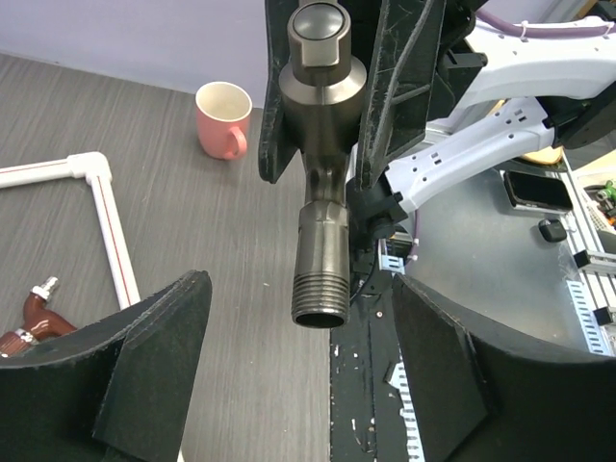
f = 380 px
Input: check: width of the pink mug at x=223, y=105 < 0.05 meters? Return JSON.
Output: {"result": false}
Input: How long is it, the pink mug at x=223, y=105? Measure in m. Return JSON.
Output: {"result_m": 0.119}
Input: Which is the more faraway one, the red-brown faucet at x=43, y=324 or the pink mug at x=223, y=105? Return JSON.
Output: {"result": "pink mug"}
